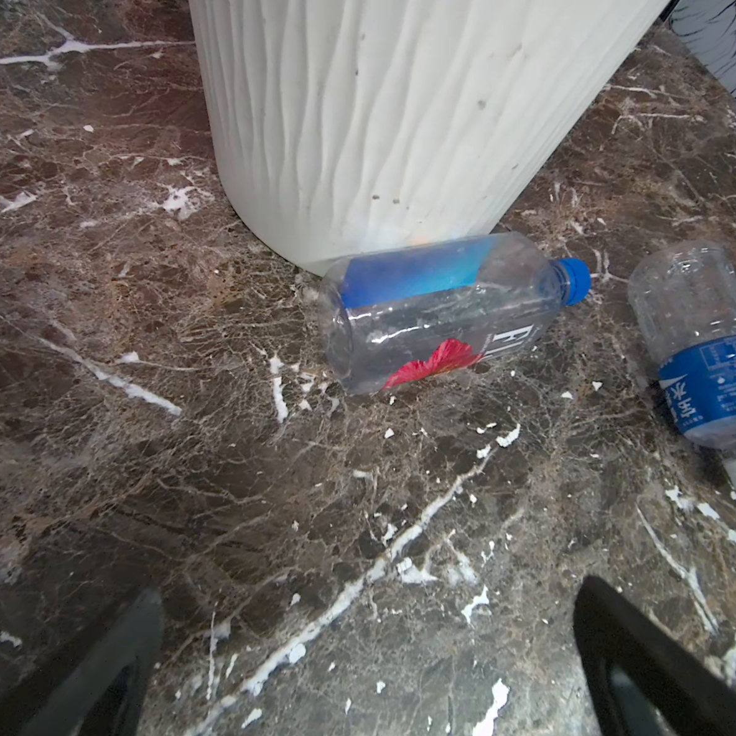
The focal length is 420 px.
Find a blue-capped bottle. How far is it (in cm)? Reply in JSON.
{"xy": [444, 324], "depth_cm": 21.9}
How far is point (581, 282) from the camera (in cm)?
27.7
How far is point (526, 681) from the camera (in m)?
0.211
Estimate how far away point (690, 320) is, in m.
0.278
